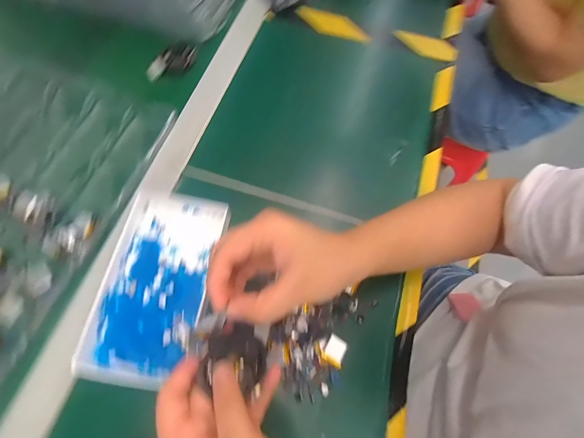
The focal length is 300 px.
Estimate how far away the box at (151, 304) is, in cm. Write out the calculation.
Opposite edges: (191, 196), (117, 385)
Actual size: about 20.5 cm
Size in pixels = sqrt((191 - 117)^2 + (385 - 196)^2) = 203 px
Depth = focal length * actual size / size in pixels = 300 * 20.5 / 203 = 30.3 cm
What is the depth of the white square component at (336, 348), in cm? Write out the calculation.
Opposite edges: (343, 340), (331, 363)
Actual size: about 2.6 cm
Size in pixels = sqrt((343 - 331)^2 + (363 - 340)^2) = 26 px
Depth = focal length * actual size / size in pixels = 300 * 2.6 / 26 = 30.0 cm
